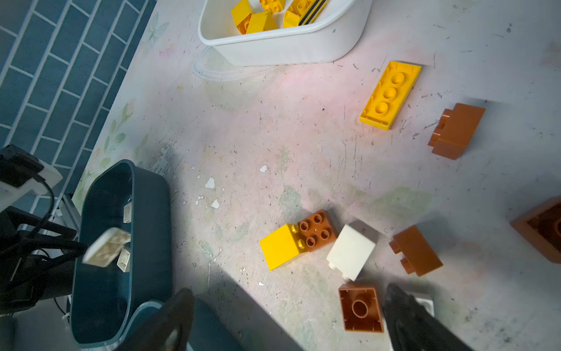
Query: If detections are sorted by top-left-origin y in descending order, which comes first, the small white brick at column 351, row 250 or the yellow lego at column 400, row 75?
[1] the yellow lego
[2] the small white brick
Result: [2] the small white brick
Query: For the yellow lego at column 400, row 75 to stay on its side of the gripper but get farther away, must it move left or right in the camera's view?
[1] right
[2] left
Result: [1] right
